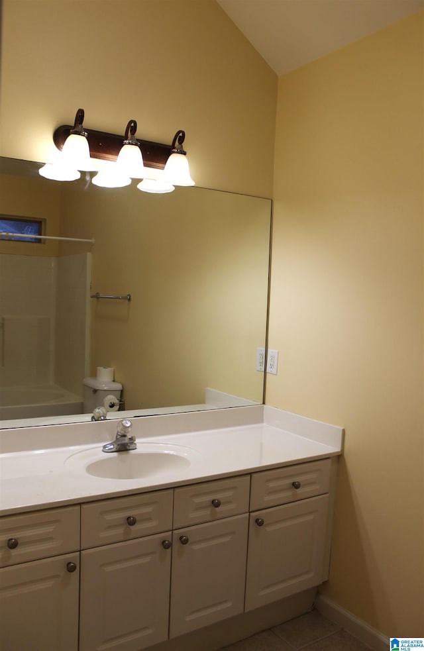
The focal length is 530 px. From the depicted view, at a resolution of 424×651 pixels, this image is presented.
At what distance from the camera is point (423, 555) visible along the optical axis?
1.91 metres

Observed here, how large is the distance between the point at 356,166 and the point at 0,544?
187 cm

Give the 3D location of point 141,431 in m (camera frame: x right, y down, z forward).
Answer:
(-0.30, 0.45, 2.24)

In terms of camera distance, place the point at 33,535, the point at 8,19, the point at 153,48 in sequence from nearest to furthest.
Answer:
1. the point at 33,535
2. the point at 8,19
3. the point at 153,48

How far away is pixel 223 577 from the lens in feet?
6.30

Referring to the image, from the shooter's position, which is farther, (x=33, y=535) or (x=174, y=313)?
(x=174, y=313)

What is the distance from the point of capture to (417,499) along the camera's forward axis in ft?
6.33

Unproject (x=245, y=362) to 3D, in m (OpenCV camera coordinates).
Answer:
(0.17, 0.18, 2.60)

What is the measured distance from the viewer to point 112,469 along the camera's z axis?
78.6 inches

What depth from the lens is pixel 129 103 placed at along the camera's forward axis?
84.4 inches

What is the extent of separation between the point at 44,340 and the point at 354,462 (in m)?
1.34

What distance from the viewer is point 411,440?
195cm

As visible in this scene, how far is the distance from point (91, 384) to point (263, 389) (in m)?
0.89

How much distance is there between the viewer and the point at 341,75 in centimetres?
223

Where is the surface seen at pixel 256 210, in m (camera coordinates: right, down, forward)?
(0.21, -0.56, 2.56)

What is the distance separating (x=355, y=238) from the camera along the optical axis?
7.11 ft

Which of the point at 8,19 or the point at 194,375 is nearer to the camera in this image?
the point at 8,19

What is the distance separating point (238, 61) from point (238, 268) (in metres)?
0.95

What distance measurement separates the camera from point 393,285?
2010 mm

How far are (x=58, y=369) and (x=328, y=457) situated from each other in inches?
45.5

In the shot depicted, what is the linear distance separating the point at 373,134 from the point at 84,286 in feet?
4.27

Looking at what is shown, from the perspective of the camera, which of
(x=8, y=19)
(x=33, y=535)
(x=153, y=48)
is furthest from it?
(x=153, y=48)

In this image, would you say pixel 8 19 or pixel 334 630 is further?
pixel 334 630
